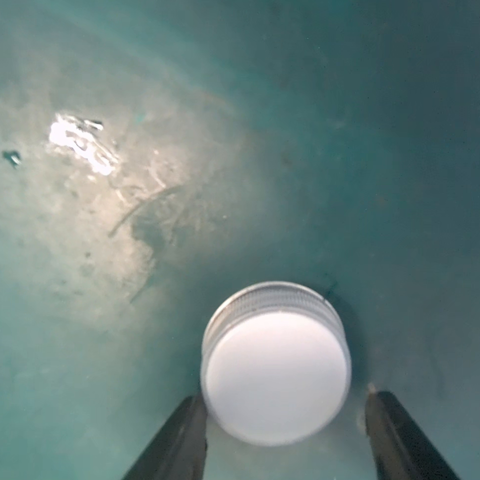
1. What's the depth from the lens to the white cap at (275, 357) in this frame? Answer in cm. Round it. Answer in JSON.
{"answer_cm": 8}
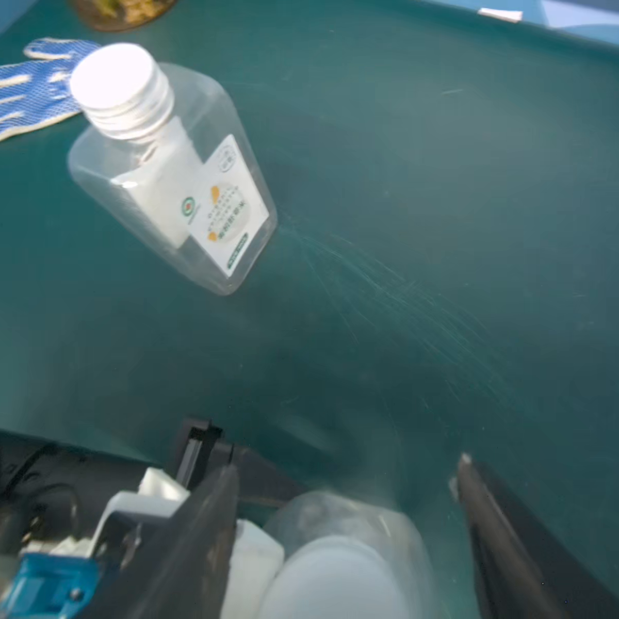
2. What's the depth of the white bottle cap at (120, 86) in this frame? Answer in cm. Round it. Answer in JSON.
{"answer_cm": 17}
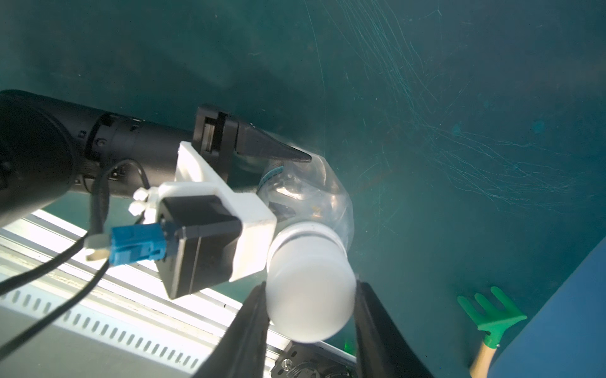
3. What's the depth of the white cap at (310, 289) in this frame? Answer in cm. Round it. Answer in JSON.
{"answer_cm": 9}
